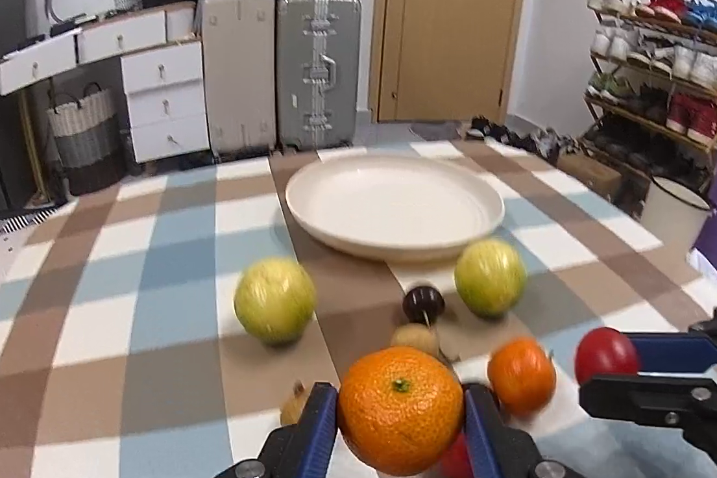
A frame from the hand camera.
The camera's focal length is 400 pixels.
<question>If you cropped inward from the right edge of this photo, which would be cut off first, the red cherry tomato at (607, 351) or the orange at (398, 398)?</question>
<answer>The red cherry tomato</answer>
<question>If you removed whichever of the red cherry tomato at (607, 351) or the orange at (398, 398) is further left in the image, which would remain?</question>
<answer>The red cherry tomato</answer>
